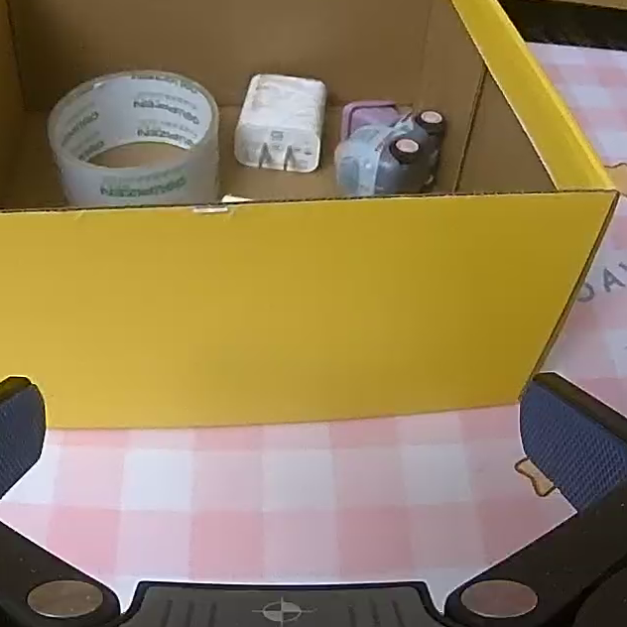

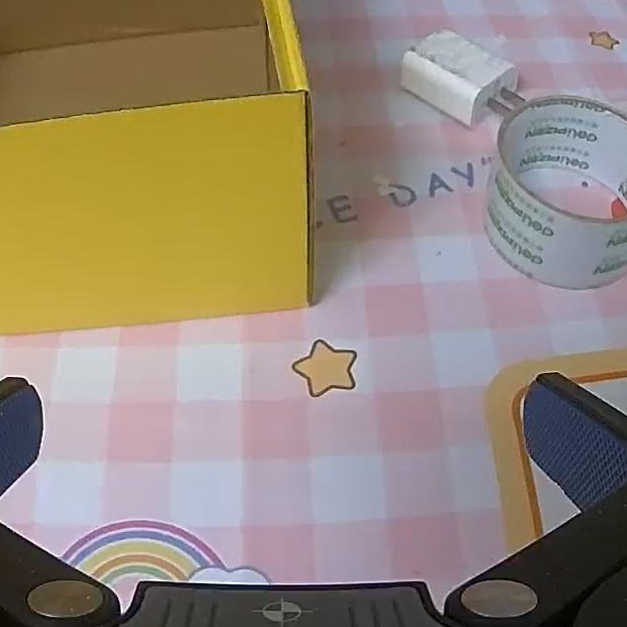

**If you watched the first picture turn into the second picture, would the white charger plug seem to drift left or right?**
Right

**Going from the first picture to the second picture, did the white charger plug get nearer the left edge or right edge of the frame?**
Right edge

